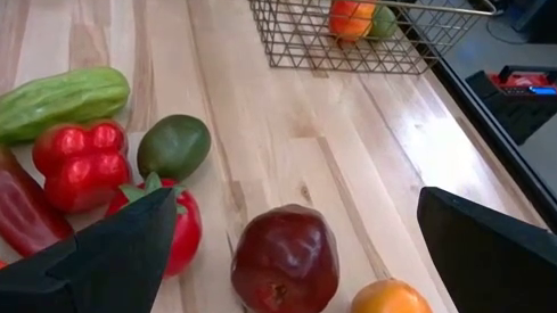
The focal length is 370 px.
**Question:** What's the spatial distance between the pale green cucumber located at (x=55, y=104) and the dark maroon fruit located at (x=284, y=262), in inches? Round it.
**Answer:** 9 inches.

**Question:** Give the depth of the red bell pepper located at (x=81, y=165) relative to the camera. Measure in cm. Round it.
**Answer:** 24 centimetres.

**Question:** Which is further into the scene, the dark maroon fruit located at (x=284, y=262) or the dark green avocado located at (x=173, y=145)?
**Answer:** The dark green avocado.

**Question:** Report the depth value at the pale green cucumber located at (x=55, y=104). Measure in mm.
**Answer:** 298 millimetres.

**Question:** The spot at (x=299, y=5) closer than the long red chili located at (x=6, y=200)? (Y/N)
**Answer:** N.

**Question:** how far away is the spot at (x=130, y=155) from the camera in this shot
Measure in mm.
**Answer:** 333 millimetres.

